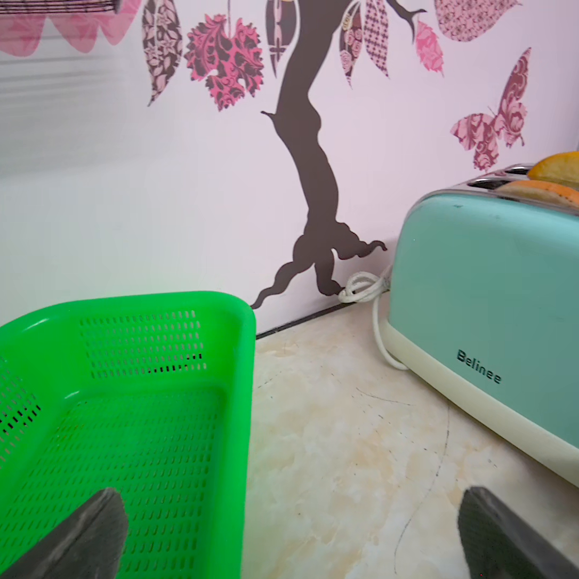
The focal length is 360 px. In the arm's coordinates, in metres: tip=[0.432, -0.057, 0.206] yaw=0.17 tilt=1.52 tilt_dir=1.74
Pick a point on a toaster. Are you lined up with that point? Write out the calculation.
Toaster: at (569, 318)
Where the gripper would land if it went straight down: below the picture
Error right in the picture ≈ 0.198 m
Error up in the picture ≈ 0.159 m
Picture right, in the arm's axes = (cos(yaw), sin(yaw)) = (cos(0.17), sin(0.17)) = (0.986, 0.169)
Picture up, in the arm's axes = (-sin(yaw), cos(yaw)) = (-0.169, 0.986)
Move = error right · picture right + error up · picture up = 0.198 · (0.986, 0.169) + 0.159 · (-0.169, 0.986) = (0.168, 0.190) m
Target = tip + move = (0.432, -0.057) + (0.168, 0.190) = (0.600, 0.133) m
Distance to move = √(0.168² + 0.190²) = 0.254 m
Lined up (within 0.02 m)? 0.254 ≥ 0.02, so no
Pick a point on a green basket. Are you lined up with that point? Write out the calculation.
Green basket: at (103, 394)
Where the gripper would land if it went straight down: below the picture
Error right in the picture ≈ -0.219 m
Error up in the picture ≈ 0.246 m
Picture right, in the arm's axes = (cos(yaw), sin(yaw)) = (cos(0.17), sin(0.17)) = (0.986, 0.169)
Picture up, in the arm's axes = (-sin(yaw), cos(yaw)) = (-0.169, 0.986)
Move = error right · picture right + error up · picture up = -0.219 · (0.986, 0.169) + 0.246 · (-0.169, 0.986) = (-0.258, 0.206) m
Target = tip + move = (0.432, -0.057) + (-0.258, 0.206) = (0.174, 0.149) m
Distance to move = √((-0.258)² + 0.206²) = 0.330 m
Lined up (within 0.02 m)? 0.330 ≥ 0.02, so no
